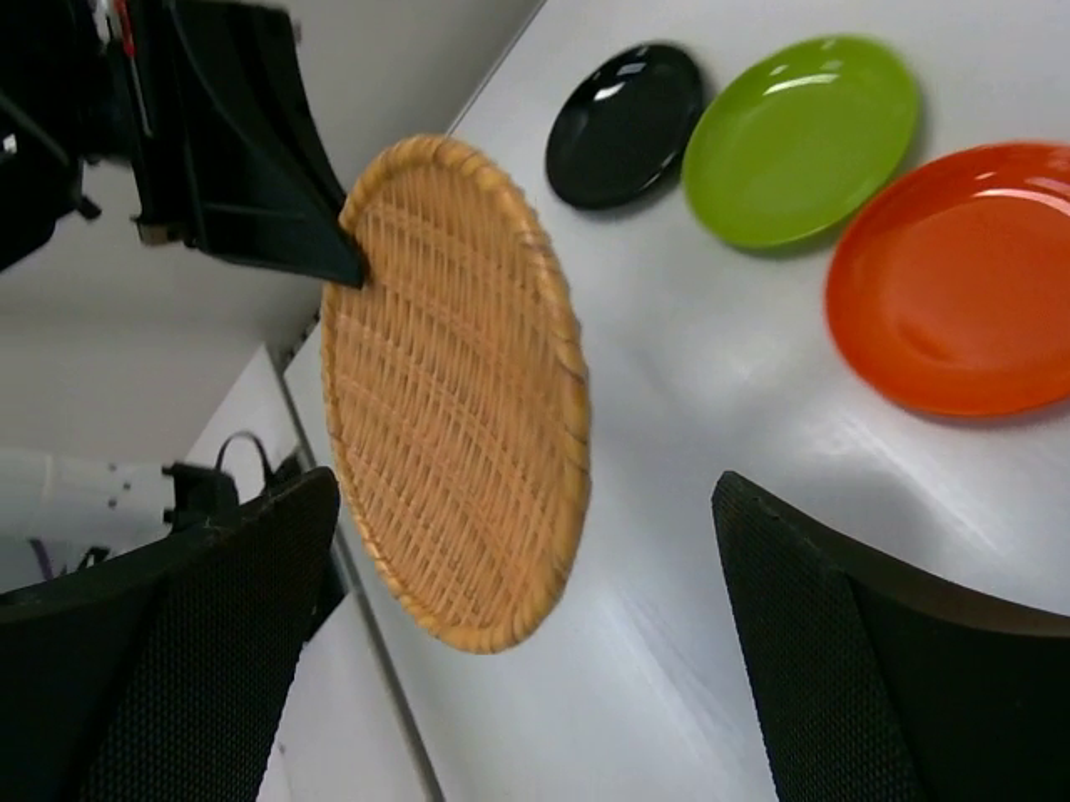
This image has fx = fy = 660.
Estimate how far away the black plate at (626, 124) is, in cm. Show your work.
True span ≈ 14.8 cm
Edge pixels: (585, 209), (661, 44)
Apparent span = √((661 − 585)² + (209 − 44)²) = 182 px
Depth = focal length × true span ÷ apparent span = 660 × 14.8 ÷ 182 = 53.7 cm
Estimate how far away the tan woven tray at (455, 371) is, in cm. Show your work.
True span ≈ 16.7 cm
Edge pixels: (433, 138), (480, 652)
Apparent span = √((480 − 433)² + (652 − 138)²) = 516 px
Depth = focal length × true span ÷ apparent span = 660 × 16.7 ÷ 516 = 21.4 cm
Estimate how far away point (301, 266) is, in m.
0.27
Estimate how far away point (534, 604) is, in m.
0.19
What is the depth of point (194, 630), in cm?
8.9
